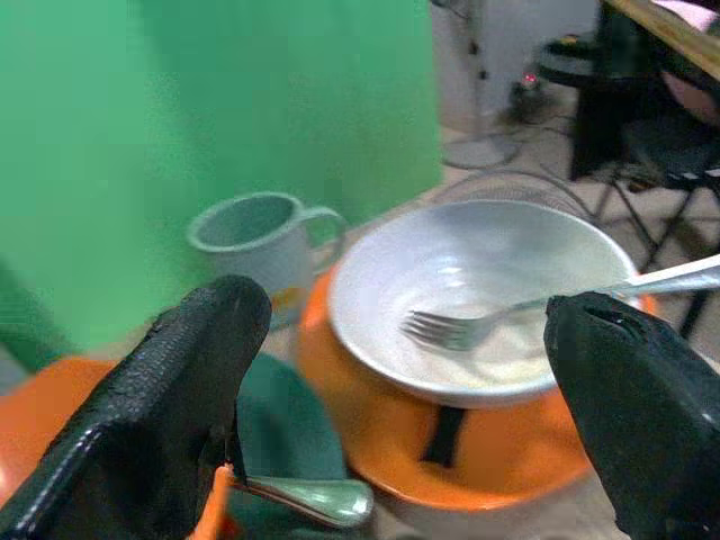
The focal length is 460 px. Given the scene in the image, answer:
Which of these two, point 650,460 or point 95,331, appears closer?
point 650,460

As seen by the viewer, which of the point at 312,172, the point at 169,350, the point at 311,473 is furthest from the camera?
the point at 312,172

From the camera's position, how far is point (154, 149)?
328 millimetres

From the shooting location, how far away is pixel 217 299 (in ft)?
0.263

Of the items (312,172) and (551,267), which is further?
(312,172)

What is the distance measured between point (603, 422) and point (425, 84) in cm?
38.6

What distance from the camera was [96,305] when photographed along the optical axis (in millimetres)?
356

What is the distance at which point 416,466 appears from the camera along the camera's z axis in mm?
241

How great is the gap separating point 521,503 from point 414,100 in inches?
12.98

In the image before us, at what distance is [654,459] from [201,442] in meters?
0.068

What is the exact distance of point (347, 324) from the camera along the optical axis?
0.861 feet

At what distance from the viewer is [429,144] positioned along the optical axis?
44.5 cm

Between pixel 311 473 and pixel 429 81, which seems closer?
pixel 311 473

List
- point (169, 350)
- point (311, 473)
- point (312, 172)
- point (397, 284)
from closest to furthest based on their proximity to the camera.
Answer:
point (169, 350) < point (311, 473) < point (397, 284) < point (312, 172)

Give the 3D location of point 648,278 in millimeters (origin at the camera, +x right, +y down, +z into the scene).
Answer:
(135, 3, 218)

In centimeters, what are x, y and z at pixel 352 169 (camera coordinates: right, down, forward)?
(-1.0, -9.2, 41.5)

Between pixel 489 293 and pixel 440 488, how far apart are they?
0.415 feet

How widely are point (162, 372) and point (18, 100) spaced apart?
0.998ft

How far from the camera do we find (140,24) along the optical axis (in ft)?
0.953

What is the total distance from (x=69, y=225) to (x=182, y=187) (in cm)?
8.1

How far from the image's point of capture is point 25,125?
28.5 cm

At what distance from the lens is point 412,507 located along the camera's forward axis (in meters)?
0.238

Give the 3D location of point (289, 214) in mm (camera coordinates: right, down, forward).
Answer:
(-56, -44, 350)
